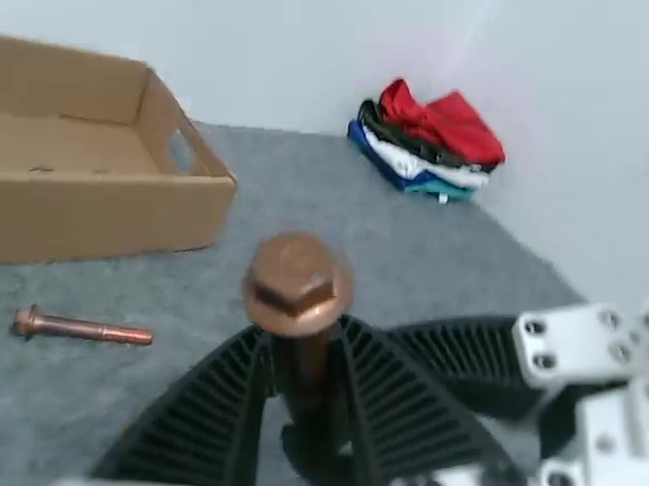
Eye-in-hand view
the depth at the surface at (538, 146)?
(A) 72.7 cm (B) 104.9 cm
A
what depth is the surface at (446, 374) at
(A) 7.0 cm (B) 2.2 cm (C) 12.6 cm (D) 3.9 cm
C
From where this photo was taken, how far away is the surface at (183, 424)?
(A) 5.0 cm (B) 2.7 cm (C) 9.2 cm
C
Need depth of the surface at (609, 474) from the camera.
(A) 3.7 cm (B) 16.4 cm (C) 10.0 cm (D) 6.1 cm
C
